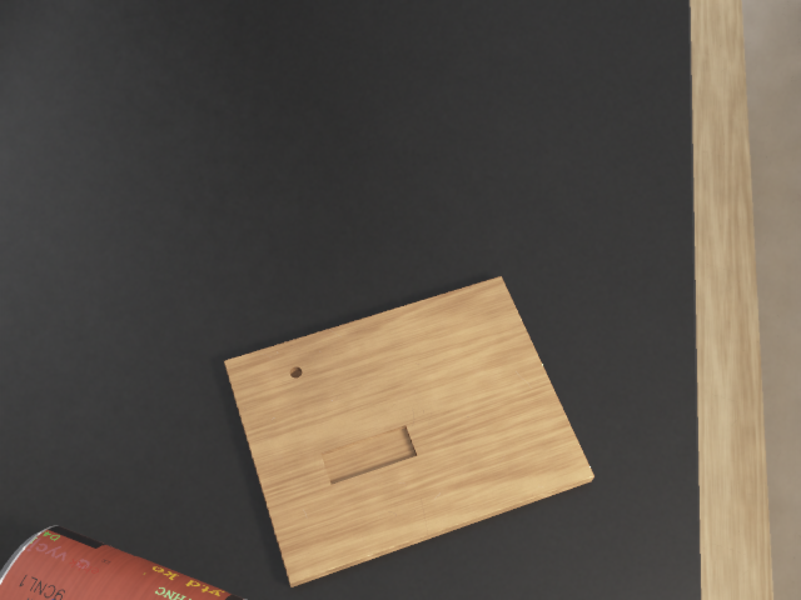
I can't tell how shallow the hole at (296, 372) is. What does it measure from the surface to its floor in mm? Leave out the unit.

6

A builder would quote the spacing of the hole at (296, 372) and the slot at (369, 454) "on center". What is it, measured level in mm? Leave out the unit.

65

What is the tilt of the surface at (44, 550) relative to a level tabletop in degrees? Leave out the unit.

34

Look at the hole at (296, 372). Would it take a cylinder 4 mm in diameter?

yes

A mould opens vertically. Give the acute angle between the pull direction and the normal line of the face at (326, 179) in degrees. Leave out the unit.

0

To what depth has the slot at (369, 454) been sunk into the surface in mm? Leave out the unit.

4

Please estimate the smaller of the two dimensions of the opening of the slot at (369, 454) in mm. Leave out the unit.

19

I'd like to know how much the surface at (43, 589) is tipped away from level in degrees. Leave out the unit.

8

